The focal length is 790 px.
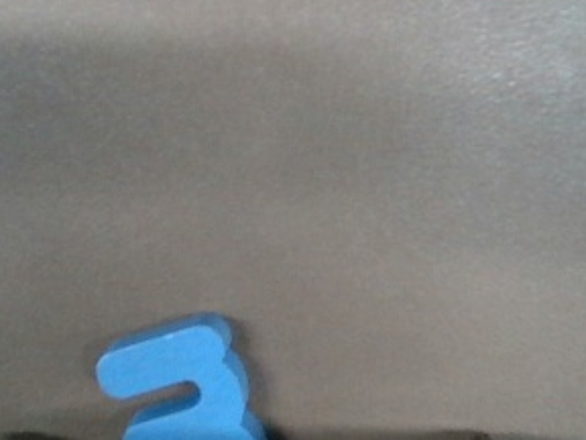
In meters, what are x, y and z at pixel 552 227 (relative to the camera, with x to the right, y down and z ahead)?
(0.047, 0.001, 0.142)

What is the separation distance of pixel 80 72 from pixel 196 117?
2.3 centimetres

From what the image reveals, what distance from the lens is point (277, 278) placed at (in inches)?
5.75

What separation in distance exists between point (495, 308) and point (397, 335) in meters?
0.018

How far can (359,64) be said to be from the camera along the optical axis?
0.139 m

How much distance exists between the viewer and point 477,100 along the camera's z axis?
0.456 feet

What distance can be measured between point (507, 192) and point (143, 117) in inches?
2.64

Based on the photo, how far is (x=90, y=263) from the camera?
0.482 feet

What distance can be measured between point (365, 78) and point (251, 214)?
0.105ft

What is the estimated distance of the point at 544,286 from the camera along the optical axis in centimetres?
14.4

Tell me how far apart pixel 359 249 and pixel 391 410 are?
0.031m

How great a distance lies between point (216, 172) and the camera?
0.469 feet

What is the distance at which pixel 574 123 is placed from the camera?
0.139 meters

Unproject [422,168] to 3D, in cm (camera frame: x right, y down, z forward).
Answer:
(2.3, -0.9, 14.1)

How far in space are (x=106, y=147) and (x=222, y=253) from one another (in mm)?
29

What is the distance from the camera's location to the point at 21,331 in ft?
0.492

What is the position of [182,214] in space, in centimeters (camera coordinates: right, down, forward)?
(-2.0, -0.1, 14.5)

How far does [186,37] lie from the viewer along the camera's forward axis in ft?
0.455
